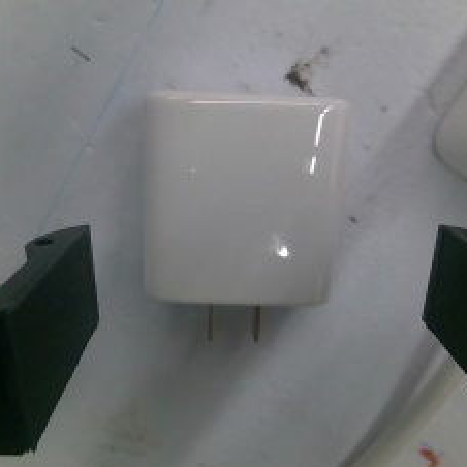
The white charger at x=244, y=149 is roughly 4 centimetres across.
